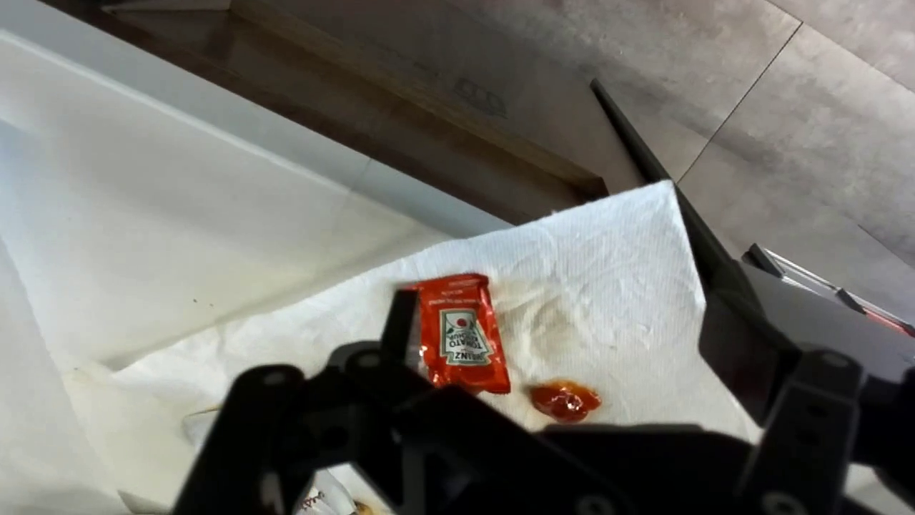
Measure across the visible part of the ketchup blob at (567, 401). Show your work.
True size ~ 3.5 cm
Edge pixels: (530, 401), (600, 401)
Size in the image = 600 - 530 = 70 px
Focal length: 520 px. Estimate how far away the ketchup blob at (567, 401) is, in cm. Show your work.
Distance = focal length * true size / size in the image = 520 * 3.5 / 70 = 26.0 cm
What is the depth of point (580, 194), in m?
0.457
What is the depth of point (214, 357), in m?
0.268
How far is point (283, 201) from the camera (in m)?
0.220
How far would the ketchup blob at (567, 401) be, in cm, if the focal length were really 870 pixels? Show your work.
Distance = focal length * true size / size in the image = 870 * 3.5 / 70 = 43.5 cm
